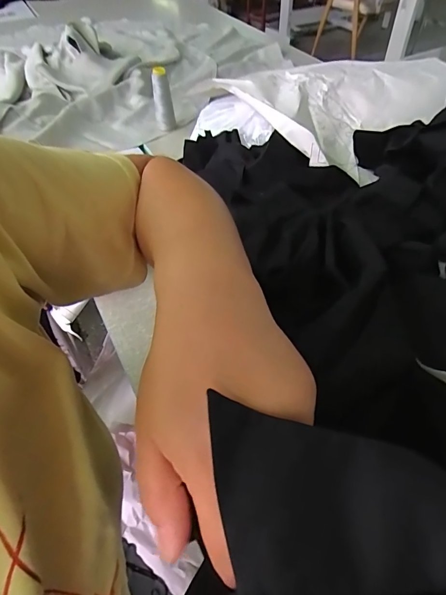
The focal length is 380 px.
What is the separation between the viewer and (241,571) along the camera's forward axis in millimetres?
132

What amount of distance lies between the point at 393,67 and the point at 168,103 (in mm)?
419

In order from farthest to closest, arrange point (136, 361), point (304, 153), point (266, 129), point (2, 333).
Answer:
point (266, 129), point (304, 153), point (136, 361), point (2, 333)

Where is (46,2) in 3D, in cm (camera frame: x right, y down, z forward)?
(-71.7, -119.9, 153.4)

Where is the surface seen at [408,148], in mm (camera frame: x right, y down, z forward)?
(223, -179, 454)

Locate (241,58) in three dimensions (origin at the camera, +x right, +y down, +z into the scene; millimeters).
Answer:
(51, -680, 1074)

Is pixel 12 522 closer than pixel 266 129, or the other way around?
pixel 12 522

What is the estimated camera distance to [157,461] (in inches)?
6.39

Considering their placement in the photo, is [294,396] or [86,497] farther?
[86,497]

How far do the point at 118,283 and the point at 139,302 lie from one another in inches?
8.43

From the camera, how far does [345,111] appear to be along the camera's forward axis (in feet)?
1.816

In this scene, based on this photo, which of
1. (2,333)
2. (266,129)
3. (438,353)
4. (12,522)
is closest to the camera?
(12,522)

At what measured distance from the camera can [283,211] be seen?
1.479 feet

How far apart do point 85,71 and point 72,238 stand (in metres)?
0.887

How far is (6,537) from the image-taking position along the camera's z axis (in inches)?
7.01

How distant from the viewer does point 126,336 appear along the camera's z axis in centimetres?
45.6

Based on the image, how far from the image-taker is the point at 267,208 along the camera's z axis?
0.468 m

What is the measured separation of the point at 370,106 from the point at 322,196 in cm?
20.0

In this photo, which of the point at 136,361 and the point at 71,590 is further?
the point at 136,361

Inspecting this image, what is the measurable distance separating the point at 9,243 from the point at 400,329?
28.7 centimetres

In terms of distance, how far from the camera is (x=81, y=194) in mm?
250

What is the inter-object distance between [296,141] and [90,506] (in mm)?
465

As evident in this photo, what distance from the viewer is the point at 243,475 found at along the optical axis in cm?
14.1
